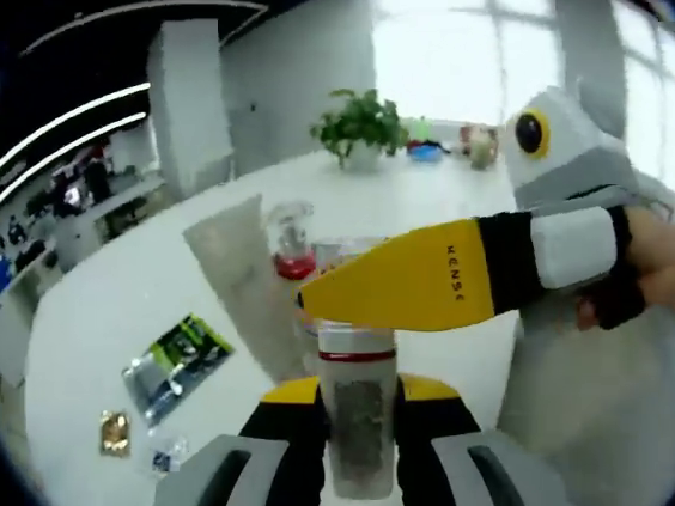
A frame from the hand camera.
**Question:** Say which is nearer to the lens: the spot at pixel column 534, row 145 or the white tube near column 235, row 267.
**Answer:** spot at pixel column 534, row 145

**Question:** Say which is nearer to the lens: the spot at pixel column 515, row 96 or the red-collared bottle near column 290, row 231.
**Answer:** red-collared bottle near column 290, row 231

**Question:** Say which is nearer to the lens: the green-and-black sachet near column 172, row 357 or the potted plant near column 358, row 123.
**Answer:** green-and-black sachet

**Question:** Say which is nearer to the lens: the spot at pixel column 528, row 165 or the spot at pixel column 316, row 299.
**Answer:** spot at pixel column 316, row 299

